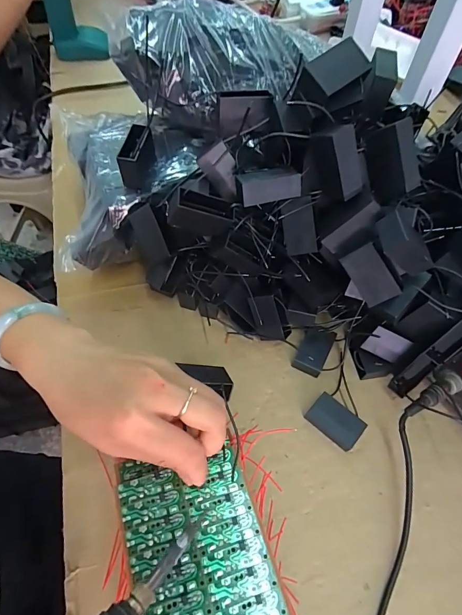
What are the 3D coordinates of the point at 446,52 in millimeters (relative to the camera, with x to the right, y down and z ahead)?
(220, -254, 380)

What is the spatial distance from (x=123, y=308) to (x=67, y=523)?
20.7 cm

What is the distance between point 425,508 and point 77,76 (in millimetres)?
767

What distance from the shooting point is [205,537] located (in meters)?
0.230

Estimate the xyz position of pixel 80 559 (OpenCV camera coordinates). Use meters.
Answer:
(-0.117, 0.199, 0.258)

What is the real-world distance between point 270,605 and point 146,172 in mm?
360

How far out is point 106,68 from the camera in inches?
24.40

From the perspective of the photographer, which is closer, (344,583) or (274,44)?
(344,583)

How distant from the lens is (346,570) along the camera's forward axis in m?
0.258

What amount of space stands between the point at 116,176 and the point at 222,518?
0.306m

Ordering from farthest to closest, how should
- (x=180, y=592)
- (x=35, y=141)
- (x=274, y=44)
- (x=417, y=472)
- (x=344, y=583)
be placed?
(x=35, y=141)
(x=274, y=44)
(x=417, y=472)
(x=344, y=583)
(x=180, y=592)

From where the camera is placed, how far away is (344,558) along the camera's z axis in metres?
0.263

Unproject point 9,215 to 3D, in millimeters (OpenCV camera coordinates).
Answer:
(-865, -345, 1436)

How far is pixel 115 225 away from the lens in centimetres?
34.0

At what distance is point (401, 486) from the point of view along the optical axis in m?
0.290

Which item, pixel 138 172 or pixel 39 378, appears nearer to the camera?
pixel 39 378

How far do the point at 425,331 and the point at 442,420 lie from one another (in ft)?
0.314

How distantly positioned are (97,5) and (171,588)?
3.504 feet

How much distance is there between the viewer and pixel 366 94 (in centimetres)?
29.5

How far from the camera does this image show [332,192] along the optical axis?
30.4 cm

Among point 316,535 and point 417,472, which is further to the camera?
point 417,472

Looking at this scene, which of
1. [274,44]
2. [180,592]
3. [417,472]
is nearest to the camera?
[180,592]

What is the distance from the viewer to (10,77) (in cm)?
84.0
